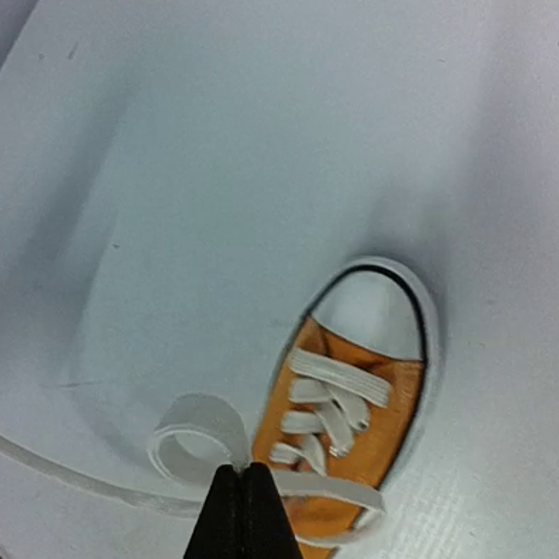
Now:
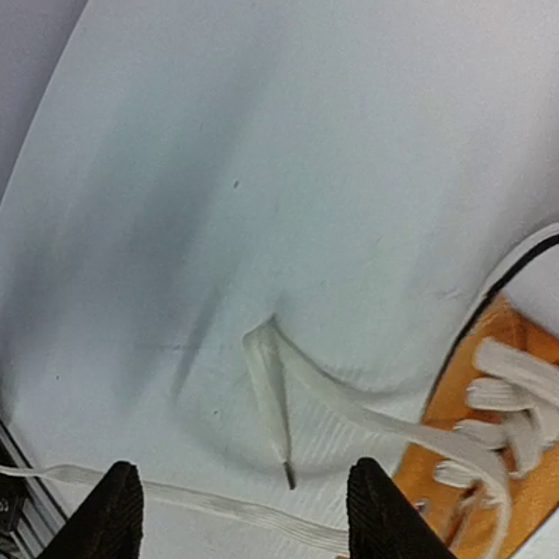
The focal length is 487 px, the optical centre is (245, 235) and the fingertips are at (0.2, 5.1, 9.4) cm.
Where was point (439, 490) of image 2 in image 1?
[276, 466]
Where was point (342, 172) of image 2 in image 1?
[198, 232]
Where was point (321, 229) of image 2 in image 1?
[184, 278]
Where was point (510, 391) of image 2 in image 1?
[319, 387]
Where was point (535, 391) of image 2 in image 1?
[338, 385]
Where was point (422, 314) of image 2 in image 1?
[264, 337]
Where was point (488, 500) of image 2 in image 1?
[314, 473]
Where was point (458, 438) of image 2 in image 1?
[284, 426]
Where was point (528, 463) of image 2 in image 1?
[342, 443]
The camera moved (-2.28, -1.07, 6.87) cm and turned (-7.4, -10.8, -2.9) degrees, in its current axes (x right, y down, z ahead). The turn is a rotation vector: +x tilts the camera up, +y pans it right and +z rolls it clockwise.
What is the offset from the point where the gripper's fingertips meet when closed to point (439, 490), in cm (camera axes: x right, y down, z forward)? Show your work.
Match in image 1: (276, 466)
Lens distortion: too large to triangulate
Estimated depth ~ 16.3 cm
Right of the camera ~ 7.6 cm
Down from the camera ~ 10.0 cm
From the fingertips = (right, down, depth) - fingertips = (7.6, 10.0, 16.3) - (0.2, 5.1, 9.4) = (7.4, 4.9, 6.9) cm
Would closing now pinch that exact spot? no
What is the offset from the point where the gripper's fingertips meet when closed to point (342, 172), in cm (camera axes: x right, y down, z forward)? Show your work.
Match in image 1: (198, 232)
Lens distortion: small
With the camera's turn undone = (198, 232) rotated by (7.4, 10.8, 2.9) degrees = (292, 168)
Parallax in x = 292 - 342 = -50 px
Pixels from centre = 292 - 245 = 47 px
Depth = (focal length * move right - pixels from centre * move ahead) / parallax = (487 * (-2.28) - 47 * 6.87) / (-50) = (-1110.36 - 322.89) / (-50) = -1433.25 / (-50) = 28.7 cm
Right of the camera = (x - centre x) * depth / focal length = (342 - 245) * 28.7 / 487 = 5.7 cm
Down from the camera = (y - centre y) * depth / focal length = (172 - 235) * 28.7 / 487 = -3.7 cm
From the fingertips = (right, down, depth) - fingertips = (5.7, -3.7, 28.7) - (0.2, 5.1, 9.4) = (5.5, -8.8, 19.3) cm
Would closing now pinch that exact spot? no
